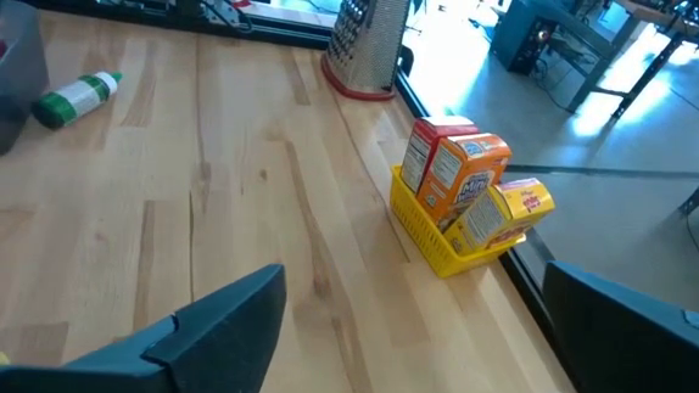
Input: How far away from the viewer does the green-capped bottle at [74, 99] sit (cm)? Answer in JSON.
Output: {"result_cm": 45.0}
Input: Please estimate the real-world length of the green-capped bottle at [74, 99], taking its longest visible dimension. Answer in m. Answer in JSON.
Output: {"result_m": 0.116}
